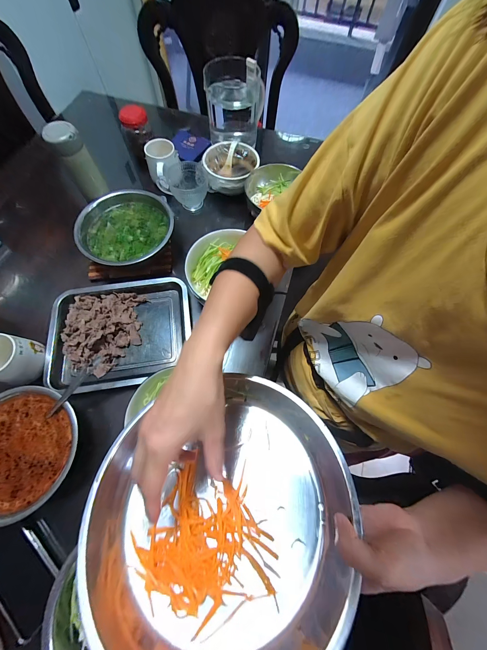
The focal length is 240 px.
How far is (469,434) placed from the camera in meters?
0.213

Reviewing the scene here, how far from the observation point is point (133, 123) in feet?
2.262

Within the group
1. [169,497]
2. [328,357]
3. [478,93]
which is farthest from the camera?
[328,357]

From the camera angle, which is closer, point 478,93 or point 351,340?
point 478,93

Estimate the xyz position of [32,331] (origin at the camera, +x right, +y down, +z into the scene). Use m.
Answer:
(-1.422, 0.045, 1.615)

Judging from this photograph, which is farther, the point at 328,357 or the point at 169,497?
the point at 328,357

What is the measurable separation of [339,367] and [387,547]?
0.199 metres

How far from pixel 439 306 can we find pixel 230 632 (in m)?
0.347

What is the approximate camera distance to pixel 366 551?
0.209 meters

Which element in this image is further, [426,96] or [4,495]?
[4,495]

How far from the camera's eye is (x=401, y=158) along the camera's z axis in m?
0.181

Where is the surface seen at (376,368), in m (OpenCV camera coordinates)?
(0.165, 0.054, 0.296)

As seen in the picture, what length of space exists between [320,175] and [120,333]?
0.482m

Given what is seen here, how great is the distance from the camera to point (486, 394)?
0.625ft

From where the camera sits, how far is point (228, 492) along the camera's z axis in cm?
28.9

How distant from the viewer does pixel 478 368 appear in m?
0.188

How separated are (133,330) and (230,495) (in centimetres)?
39.0

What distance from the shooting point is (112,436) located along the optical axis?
56.0cm

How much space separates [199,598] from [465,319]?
1.131 ft

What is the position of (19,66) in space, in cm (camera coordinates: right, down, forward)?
(-78.3, -90.1, 83.5)

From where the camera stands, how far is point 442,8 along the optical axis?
104.3 cm

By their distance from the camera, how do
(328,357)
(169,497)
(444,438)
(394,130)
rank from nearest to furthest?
1. (394,130)
2. (444,438)
3. (169,497)
4. (328,357)

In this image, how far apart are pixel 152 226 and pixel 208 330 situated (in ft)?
1.542
